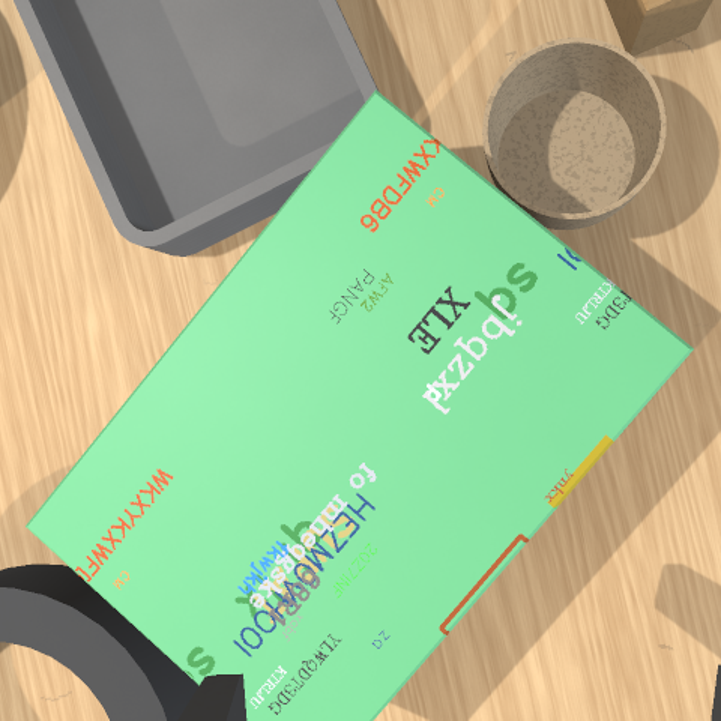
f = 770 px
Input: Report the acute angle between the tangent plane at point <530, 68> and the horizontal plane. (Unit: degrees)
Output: approximately 88 deg
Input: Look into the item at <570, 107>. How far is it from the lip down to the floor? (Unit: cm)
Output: approximately 2.8 cm
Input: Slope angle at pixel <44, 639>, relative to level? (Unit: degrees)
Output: approximately 0 deg
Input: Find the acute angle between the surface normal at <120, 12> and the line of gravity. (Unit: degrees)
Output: approximately 0 deg
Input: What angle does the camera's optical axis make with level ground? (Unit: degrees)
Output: approximately 79 deg
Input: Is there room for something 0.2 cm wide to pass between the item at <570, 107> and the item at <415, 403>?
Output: yes
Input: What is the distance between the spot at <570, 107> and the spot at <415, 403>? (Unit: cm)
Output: approximately 10.3 cm
